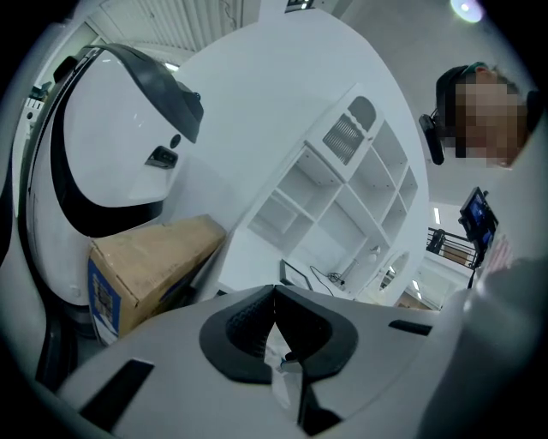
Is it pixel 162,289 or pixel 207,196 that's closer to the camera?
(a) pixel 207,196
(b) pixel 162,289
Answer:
(b)
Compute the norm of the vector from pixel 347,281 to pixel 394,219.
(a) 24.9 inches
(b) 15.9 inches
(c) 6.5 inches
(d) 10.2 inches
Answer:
(a)
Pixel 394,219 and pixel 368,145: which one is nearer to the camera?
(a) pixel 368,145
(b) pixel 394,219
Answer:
(a)
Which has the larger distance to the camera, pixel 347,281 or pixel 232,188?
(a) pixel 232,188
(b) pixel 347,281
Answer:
(b)
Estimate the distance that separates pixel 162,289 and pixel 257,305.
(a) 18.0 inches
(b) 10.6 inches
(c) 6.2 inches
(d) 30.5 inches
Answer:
(b)
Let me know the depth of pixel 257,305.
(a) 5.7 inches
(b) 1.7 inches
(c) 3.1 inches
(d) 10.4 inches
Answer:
(c)
